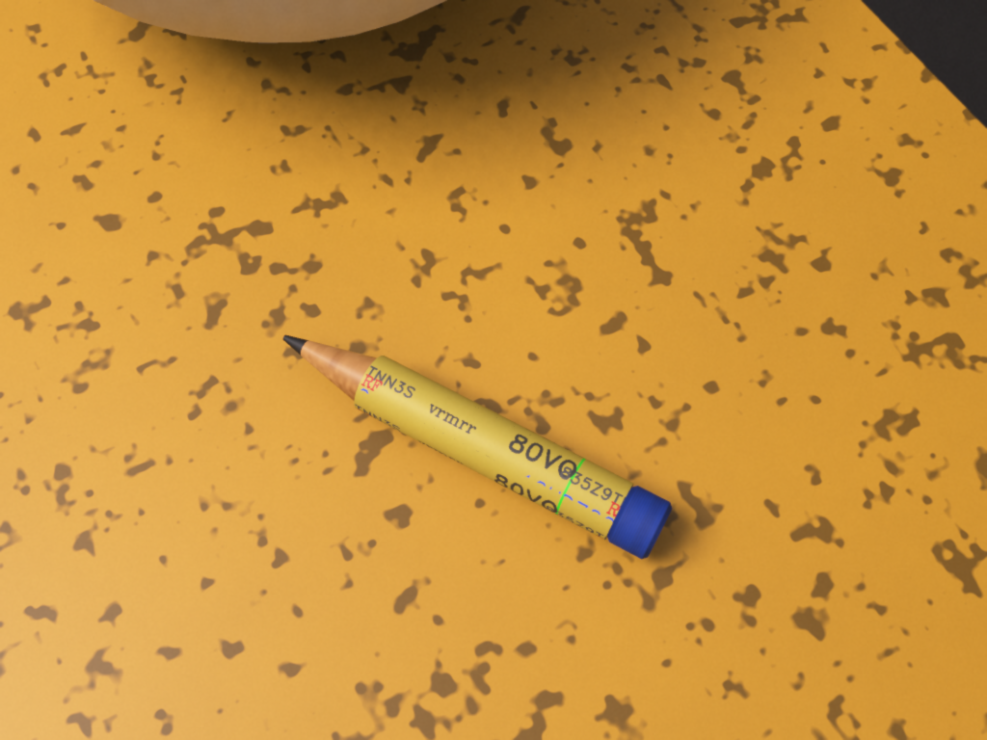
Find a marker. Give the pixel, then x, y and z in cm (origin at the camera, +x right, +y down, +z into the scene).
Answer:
(494, 446), at (0.0, 1.7, 22.5)

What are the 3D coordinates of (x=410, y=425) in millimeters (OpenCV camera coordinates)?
(-19, 13, 230)

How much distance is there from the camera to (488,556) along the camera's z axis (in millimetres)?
228

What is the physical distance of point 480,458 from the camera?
22.6 centimetres

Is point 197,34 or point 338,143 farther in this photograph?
point 338,143

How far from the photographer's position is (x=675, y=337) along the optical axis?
0.826 ft

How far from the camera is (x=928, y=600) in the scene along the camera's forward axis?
0.224 meters

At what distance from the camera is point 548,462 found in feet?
0.731

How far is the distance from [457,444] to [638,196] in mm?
89

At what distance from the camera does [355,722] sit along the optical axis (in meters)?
0.213

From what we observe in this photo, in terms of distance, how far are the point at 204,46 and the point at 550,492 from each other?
169 mm

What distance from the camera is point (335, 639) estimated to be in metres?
0.220

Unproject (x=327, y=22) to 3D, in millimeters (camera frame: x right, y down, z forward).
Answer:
(-39, -82, 240)

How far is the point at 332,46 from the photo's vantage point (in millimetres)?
292

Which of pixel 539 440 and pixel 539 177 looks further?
pixel 539 177

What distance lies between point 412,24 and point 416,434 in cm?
13.2

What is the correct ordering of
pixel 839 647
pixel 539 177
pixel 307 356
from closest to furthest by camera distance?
pixel 839 647 → pixel 307 356 → pixel 539 177

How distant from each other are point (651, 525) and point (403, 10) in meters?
0.137
